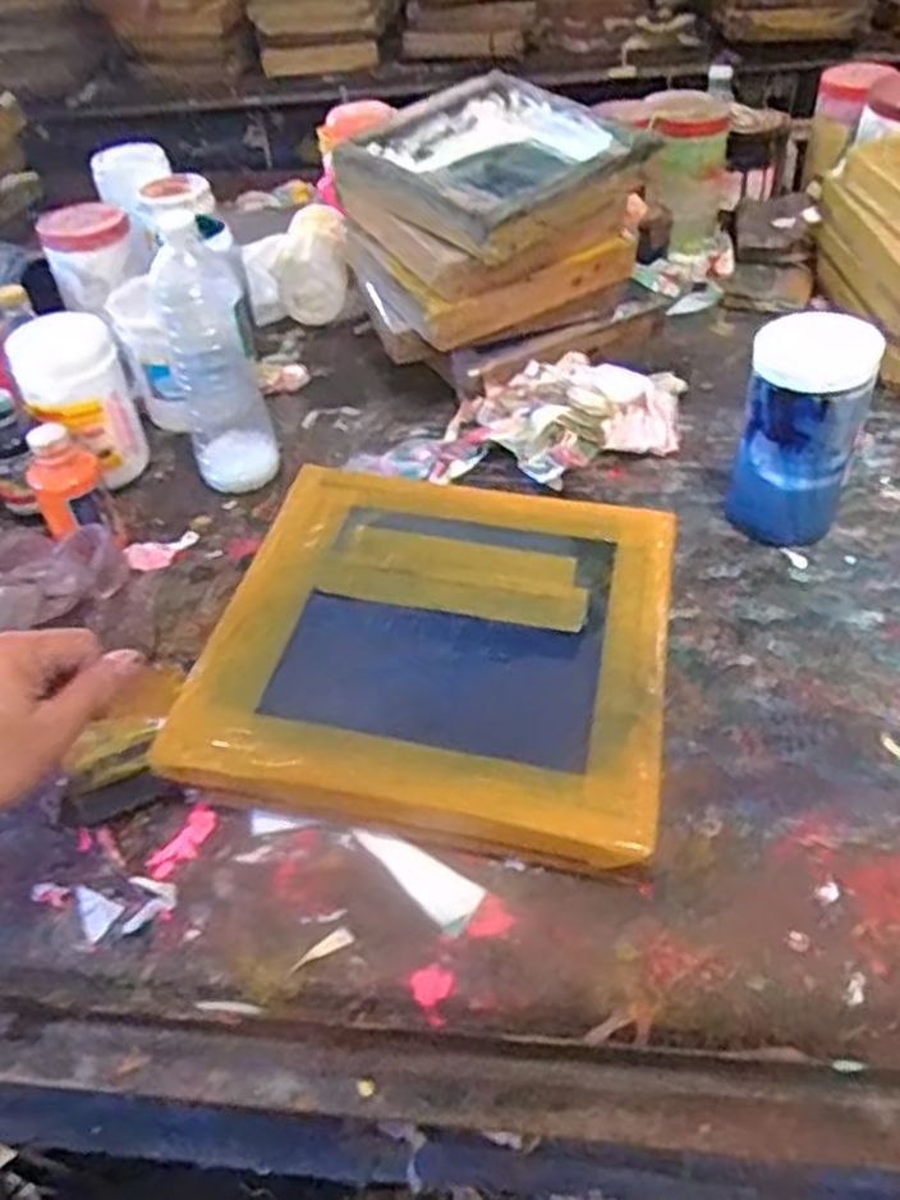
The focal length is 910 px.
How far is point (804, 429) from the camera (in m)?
0.724
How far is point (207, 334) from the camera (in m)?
0.821
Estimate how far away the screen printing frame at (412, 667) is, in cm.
70.0
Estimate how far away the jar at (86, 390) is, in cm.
88.9
